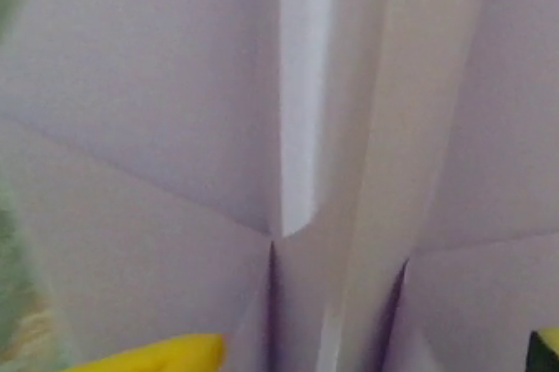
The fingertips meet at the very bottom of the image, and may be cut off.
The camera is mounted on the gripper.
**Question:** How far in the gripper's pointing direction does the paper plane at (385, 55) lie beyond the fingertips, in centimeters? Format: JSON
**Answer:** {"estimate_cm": 4.7}

